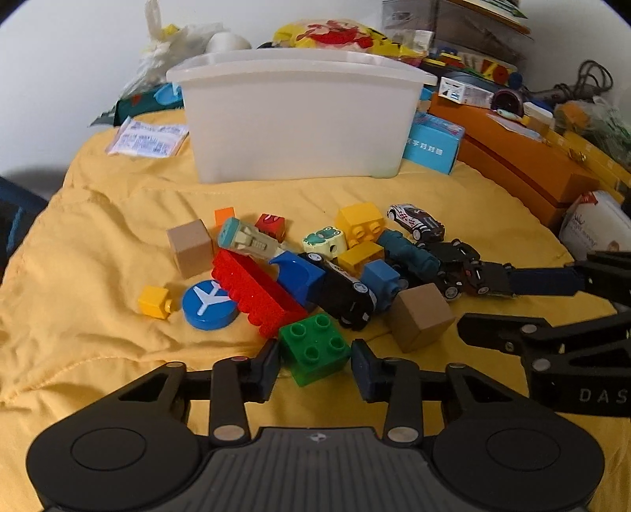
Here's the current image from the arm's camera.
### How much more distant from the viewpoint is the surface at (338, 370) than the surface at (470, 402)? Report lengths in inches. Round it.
3

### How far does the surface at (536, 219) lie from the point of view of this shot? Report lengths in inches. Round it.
11

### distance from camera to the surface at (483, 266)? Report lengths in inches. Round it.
8

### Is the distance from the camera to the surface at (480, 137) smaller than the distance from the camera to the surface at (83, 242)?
Nope

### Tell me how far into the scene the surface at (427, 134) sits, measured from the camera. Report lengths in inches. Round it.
13

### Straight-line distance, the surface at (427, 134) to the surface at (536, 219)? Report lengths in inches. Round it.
7

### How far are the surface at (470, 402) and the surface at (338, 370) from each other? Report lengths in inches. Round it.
3

